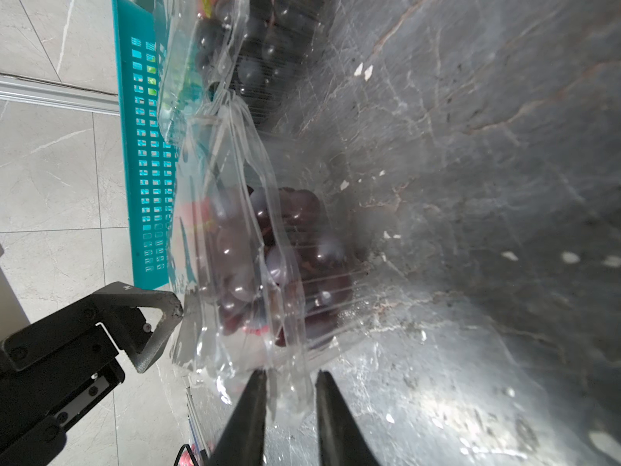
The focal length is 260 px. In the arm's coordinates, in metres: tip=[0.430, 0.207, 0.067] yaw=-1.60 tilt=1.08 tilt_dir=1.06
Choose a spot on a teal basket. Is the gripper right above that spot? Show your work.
Teal basket: pixel (148, 154)
Where the gripper would land: (395, 346)
Error right in the picture ≈ -0.275 m
Error up in the picture ≈ 0.127 m
Picture right, in the arm's axes = (cos(yaw), sin(yaw)) = (cos(-1.60), sin(-1.60)) = (-0.029, -1.000)
Picture up, in the arm's axes = (-sin(yaw), cos(yaw)) = (1.000, -0.029)
Move = error right * picture right + error up * picture up = -0.275 * (-0.029, -1.000) + 0.127 * (1.000, -0.029) = (0.135, 0.271) m
Goal = tip + move = (0.430, 0.207) + (0.135, 0.271) = (0.565, 0.478) m
Length of the move = sqrt(0.135^2 + 0.271^2) = 0.303 m
Lined up (within 0.02 m)? 0.303 >= 0.02, so no
